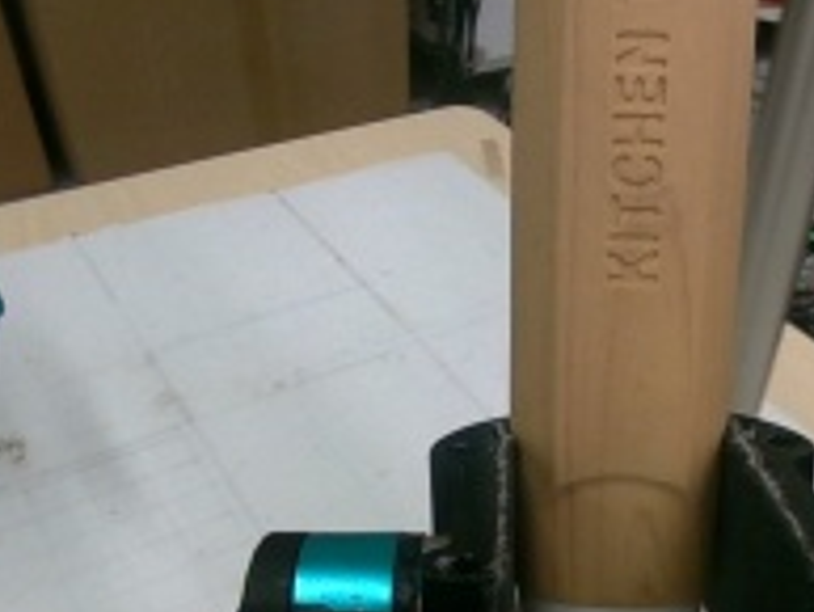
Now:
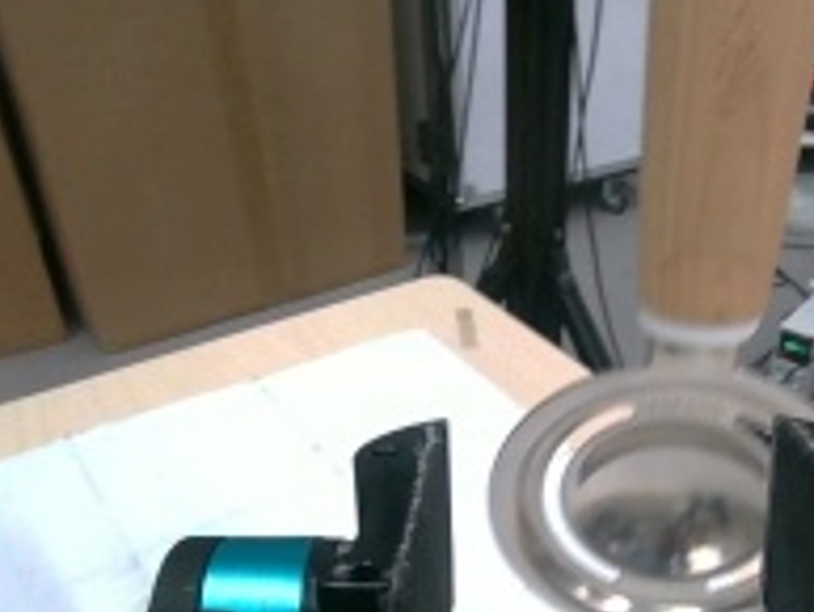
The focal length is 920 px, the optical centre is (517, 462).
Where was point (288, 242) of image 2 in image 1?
[288, 98]
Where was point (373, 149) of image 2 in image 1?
[379, 2]
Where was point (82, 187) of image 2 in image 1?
[71, 20]
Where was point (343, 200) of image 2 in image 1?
[346, 55]
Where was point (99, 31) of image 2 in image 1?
out of view
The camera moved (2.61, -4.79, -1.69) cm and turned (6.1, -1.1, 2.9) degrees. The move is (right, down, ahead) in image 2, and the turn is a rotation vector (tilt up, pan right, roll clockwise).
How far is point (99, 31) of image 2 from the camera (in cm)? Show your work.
In image 1: out of view, so can't triangulate
Depth by eye ≈ 159.9 cm
